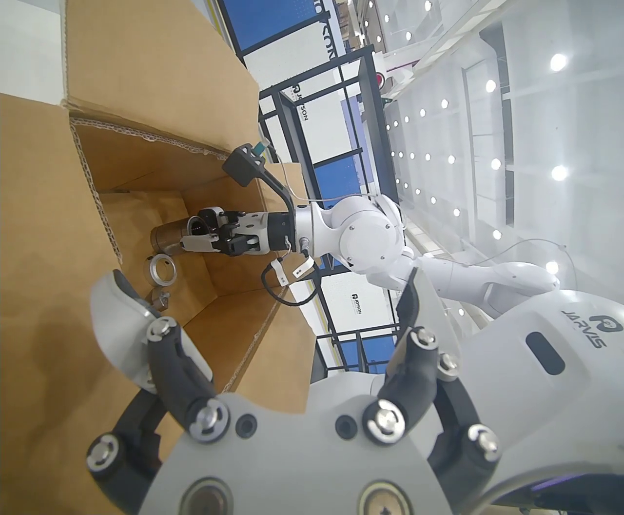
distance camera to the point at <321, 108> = 2.7 m.
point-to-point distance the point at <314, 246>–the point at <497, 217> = 5.4 m.
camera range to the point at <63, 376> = 0.1 m.
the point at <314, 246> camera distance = 0.3 m.
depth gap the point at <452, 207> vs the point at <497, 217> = 0.9 m.
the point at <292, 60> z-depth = 2.6 m.
